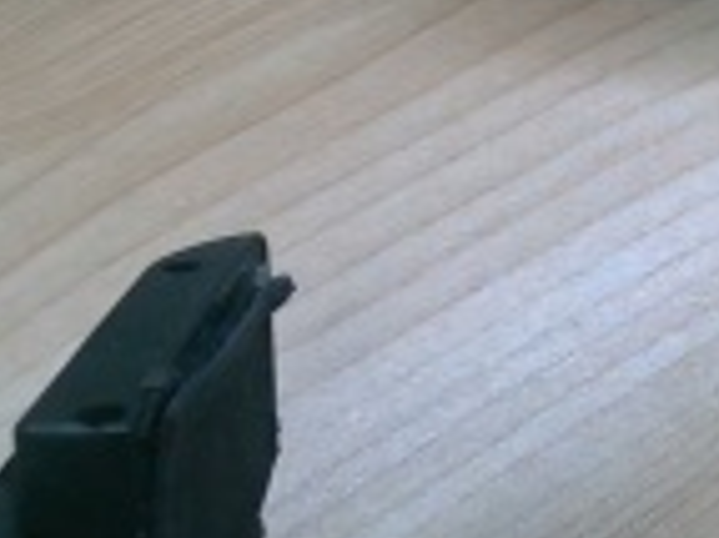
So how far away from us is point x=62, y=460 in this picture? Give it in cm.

about 7.0 cm

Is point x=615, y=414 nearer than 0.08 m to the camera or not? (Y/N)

N

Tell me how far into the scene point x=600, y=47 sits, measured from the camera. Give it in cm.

about 17.7 cm

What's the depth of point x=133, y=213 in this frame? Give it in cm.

about 15.8 cm

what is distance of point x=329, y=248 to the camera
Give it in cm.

about 15.5 cm

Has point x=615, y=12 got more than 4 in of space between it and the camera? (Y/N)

Y

